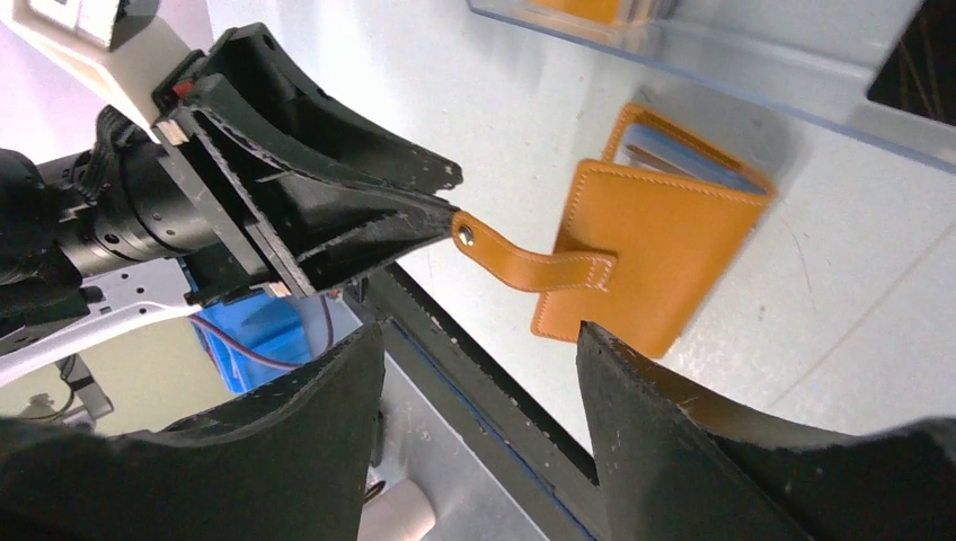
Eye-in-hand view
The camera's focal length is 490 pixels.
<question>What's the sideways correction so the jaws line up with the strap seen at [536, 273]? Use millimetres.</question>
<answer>right by 23 mm</answer>
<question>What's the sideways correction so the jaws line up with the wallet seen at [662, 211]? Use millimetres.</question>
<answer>right by 74 mm</answer>
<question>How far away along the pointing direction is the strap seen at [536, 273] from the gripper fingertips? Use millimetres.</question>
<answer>49 mm</answer>
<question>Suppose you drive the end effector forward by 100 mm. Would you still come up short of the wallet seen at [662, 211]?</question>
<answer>nope</answer>
